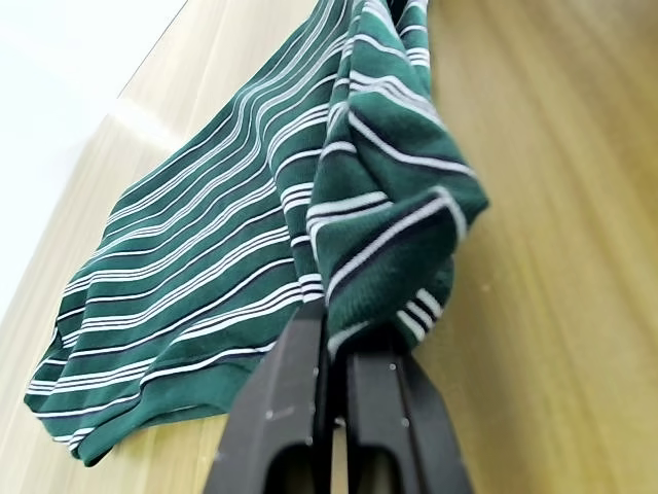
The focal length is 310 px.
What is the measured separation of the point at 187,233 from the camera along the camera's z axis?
0.212 m

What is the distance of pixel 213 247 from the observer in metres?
0.180

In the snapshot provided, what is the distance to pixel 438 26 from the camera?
0.152 metres

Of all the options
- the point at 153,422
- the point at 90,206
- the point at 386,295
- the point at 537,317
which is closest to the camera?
the point at 386,295

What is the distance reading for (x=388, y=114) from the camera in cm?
8.9

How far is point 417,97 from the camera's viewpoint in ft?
0.314

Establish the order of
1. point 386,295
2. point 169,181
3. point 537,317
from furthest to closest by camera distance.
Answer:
point 169,181
point 537,317
point 386,295

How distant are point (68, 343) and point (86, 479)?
9.4 centimetres

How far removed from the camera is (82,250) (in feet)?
1.175

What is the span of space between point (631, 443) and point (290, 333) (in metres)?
0.083

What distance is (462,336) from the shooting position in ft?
0.329

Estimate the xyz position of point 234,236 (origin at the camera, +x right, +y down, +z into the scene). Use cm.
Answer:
(-5.3, -1.5, 16.9)

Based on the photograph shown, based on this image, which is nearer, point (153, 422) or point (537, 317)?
point (537, 317)

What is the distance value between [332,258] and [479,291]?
5.6 centimetres

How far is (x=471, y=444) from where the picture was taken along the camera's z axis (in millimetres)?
90

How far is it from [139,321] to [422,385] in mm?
196

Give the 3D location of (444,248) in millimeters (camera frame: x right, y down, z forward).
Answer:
(24, -3, 66)

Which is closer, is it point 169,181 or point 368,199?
point 368,199

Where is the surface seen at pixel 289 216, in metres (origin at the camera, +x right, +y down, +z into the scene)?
(-0.018, -0.020, 0.130)

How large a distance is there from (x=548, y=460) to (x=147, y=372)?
6.64 inches

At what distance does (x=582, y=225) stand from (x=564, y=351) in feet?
0.121

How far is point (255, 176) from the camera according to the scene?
182 mm

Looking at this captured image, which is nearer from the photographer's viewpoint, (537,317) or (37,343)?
(537,317)
